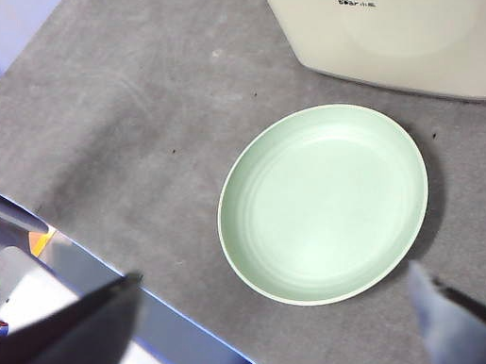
Question: To line the hand up with the toaster at (473,36), how far left or right, and how far up or down? Answer in a sentence.
Answer: The sideways and vertical offset from the gripper's axis to the toaster at (473,36) is 5.5 in right and 2.8 in up.

